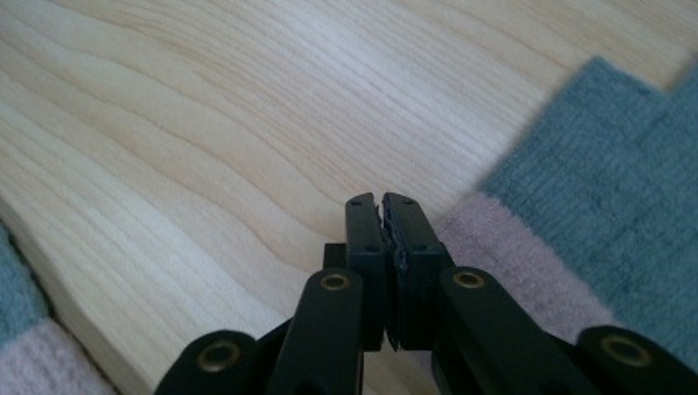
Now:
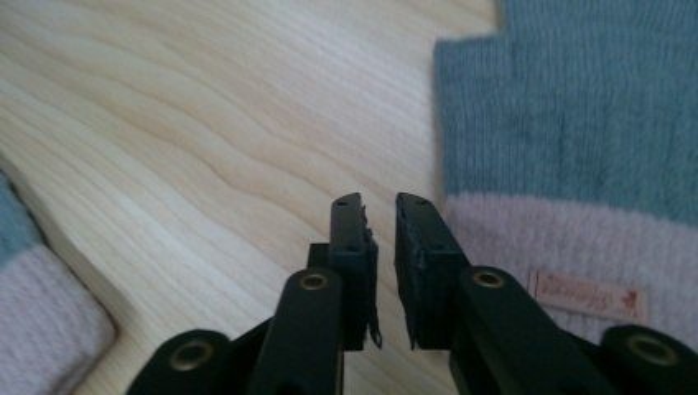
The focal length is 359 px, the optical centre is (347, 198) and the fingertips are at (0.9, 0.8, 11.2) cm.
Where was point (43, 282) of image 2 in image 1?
[52, 373]
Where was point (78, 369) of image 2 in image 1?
out of view
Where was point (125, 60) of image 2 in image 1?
[151, 90]
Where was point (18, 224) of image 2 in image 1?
[20, 293]
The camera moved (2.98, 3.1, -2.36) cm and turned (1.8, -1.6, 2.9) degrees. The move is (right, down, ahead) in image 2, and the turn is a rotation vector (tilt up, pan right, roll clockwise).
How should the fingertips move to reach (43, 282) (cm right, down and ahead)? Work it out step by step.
In image 1: (52, 373)
Lens distortion: small
With the camera's turn undone = (52, 373) rotated by (-1.8, 1.6, -2.9) degrees = (73, 398)
Parallax in y = 398 - 282 = 116 px
Pixels from centre = 398 - 198 = 200 px
Depth = (focal length * move down - pixels from centre * move ahead) / parallax = (359 * 3.1 - 200 * (-2.36)) / 116 = (1112.9 - (-472)) / 116 = 1584.9 / 116 = 13.7 cm
Right of the camera ≈ -11.8 cm
Down from the camera ≈ 3.2 cm
From the fingertips = (right, down, depth) - fingertips = (-11.8, 3.2, 13.7) - (0.9, 0.8, 11.2) = (-12.7, 2.4, 2.5) cm
If I closed now, would that point be between the fingertips? no
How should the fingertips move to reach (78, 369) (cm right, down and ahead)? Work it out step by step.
In image 1: out of view, so can't triangulate
Estimated depth ≈ 13.6 cm
Right of the camera ≈ -10.3 cm
Down from the camera ≈ 6.6 cm
From the fingertips = (right, down, depth) - fingertips = (-10.3, 6.6, 13.6) - (0.9, 0.8, 11.2) = (-11.2, 5.8, 2.4) cm
If I closed now, would that point be between the fingertips? no
